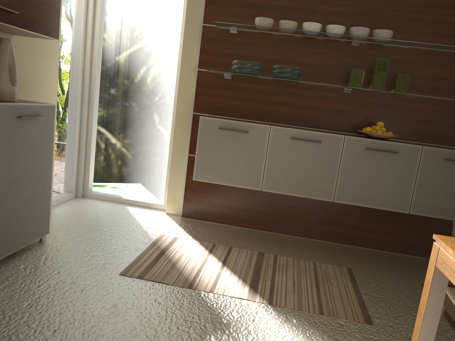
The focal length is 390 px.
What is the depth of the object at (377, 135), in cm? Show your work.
Edges: (357, 130), (397, 136)
Physical size ≈ 35.3 cm
Size in the image = √((397 - 357)² + (136 - 130)²) = 40 px
Distance = focal length × physical size / size in the image = 390 × 35.3 / 40 = 344.2 cm
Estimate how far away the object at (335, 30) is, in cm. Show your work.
Edges: (325, 27), (345, 30)
Physical size ≈ 16.8 cm
Size in the image = √((345 - 325)² + (30 - 27)²) = 20 px
Distance = focal length × physical size / size in the image = 390 × 16.8 / 20 = 327.6 cm
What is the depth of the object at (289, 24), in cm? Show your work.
Edges: (278, 24), (298, 24)
Physical size ≈ 16.5 cm
Size in the image = 298 - 278 = 20 px
Distance = focal length × physical size / size in the image = 390 × 16.5 / 20 = 321.8 cm
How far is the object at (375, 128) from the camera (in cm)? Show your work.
Edges: (362, 129), (393, 133)
Physical size ≈ 26.3 cm
Size in the image = √((393 - 362)² + (133 - 129)²) = 31 px
Distance = focal length × physical size / size in the image = 390 × 26.3 / 31 = 330.9 cm
